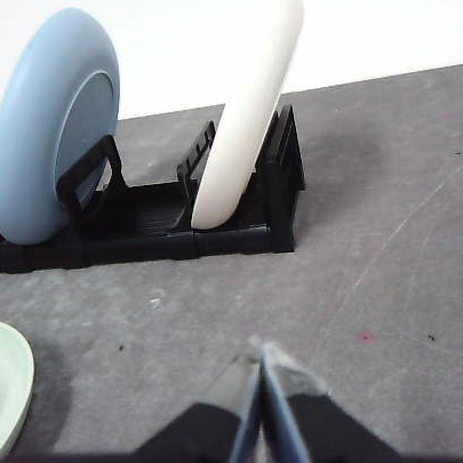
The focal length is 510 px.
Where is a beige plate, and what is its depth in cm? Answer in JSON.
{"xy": [248, 110], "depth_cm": 31.3}
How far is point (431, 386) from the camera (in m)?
0.27
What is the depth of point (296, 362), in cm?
29.9
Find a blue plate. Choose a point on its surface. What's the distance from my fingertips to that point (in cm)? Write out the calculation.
Where the fingertips would meet: at (262, 355), depth ≈ 13.4 cm
Blue plate: at (49, 143), depth ≈ 36.6 cm
Forward = object depth − fingertip depth = 36.6 − 13.4 = 23.2 cm
Right of the fingertips ≈ -15.1 cm
Down from the fingertips ≈ -10.5 cm
Total distance = √(forward² + right² + down²) = √(23.2² + (-15.1)² + (-10.5)²) = 29.6 cm
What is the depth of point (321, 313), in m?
0.33
